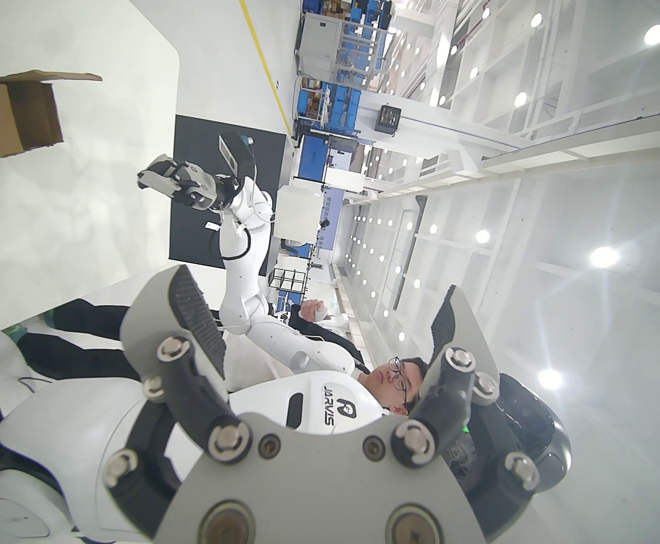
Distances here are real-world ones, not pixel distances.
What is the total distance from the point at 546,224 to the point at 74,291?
219.90 inches

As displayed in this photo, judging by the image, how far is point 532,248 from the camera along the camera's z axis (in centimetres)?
408.7

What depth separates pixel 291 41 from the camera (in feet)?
14.393

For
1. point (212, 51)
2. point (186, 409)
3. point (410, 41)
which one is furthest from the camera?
point (410, 41)

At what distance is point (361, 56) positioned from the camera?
5.269 meters

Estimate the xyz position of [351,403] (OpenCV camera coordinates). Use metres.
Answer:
(0.045, 0.194, 0.370)

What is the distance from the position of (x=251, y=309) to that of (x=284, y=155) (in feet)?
3.063

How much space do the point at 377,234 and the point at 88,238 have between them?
8160 mm

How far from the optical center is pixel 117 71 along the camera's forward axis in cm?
44.9

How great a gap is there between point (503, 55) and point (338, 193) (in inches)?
185.13

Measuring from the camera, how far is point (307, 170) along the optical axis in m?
6.820

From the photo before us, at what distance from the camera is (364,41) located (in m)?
5.105

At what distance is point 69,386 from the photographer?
0.398m

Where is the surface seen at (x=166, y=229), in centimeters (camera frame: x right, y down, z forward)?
(-47.3, -14.1, 73.7)

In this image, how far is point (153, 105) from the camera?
0.572 meters

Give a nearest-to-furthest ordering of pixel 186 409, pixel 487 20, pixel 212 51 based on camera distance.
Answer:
pixel 186 409 < pixel 212 51 < pixel 487 20

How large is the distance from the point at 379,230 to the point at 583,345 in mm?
5825

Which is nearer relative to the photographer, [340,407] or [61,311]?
[340,407]

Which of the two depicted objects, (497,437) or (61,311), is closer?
(497,437)

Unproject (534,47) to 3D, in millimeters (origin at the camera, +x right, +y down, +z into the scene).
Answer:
(3842, -4129, 3919)

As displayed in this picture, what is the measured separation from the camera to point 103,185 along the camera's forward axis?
1.589 feet

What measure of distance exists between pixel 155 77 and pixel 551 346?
5189 mm

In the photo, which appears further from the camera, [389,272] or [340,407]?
[389,272]
